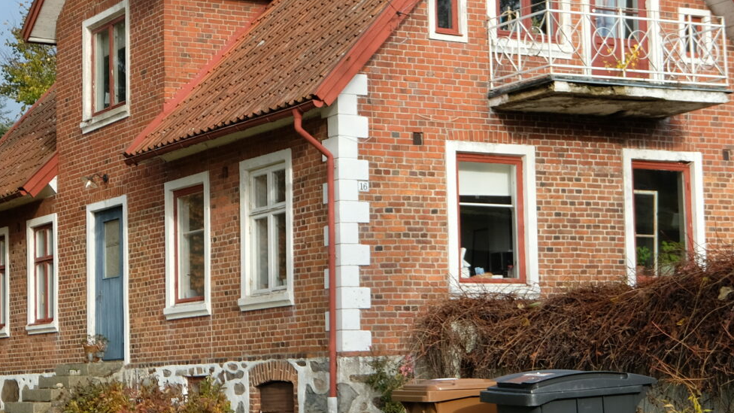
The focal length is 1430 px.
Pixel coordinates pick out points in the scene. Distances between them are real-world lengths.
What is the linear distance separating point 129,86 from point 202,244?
120 inches

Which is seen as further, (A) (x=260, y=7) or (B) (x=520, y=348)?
(A) (x=260, y=7)

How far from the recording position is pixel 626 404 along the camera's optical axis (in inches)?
306

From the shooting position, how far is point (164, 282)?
20011 millimetres

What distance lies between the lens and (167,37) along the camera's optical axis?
20.3 metres

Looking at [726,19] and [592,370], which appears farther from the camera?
[726,19]

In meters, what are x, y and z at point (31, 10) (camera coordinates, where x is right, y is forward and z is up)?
(-5.56, 23.60, 3.25)

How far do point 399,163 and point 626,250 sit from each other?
3529 millimetres

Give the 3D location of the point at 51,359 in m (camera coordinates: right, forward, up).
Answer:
(-5.15, 23.28, -2.50)

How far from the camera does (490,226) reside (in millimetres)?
17779

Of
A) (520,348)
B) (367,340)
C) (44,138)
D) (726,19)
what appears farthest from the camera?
(44,138)

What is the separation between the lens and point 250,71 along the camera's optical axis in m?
19.0

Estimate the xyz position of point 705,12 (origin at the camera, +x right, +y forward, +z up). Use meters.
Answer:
(4.43, 18.95, 2.55)

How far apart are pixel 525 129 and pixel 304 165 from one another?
2870 millimetres

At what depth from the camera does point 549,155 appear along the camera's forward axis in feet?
59.3

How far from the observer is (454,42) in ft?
57.9

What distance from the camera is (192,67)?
20.4 meters

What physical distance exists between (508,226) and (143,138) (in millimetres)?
5373

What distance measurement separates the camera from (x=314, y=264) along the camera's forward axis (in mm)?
16989

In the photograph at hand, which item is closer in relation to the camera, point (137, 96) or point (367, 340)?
point (367, 340)

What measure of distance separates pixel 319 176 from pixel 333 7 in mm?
2708

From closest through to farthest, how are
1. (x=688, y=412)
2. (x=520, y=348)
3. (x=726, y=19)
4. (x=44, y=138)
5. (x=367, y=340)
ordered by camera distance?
(x=688, y=412)
(x=520, y=348)
(x=367, y=340)
(x=726, y=19)
(x=44, y=138)

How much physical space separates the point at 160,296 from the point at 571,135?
6.20 metres
